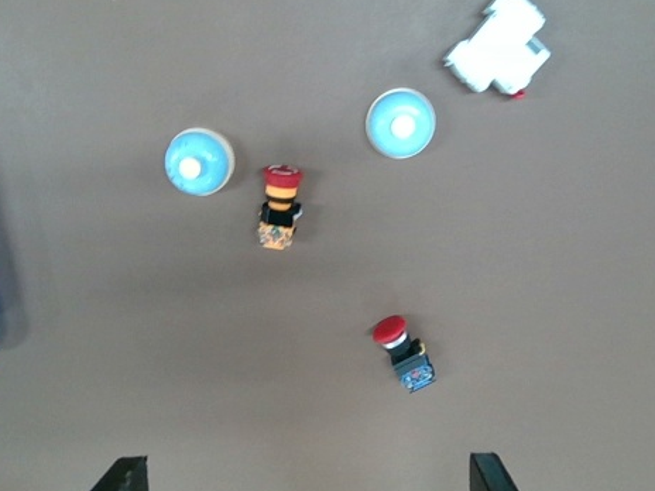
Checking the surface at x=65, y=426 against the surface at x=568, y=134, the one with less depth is the surface at x=568, y=134.
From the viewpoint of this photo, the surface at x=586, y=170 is 0.521 meters away.
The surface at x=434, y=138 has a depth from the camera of 0.523 meters.
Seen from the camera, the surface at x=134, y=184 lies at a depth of 0.555 meters.
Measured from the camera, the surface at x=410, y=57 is 0.504 meters away.
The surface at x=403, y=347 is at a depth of 0.567 meters.
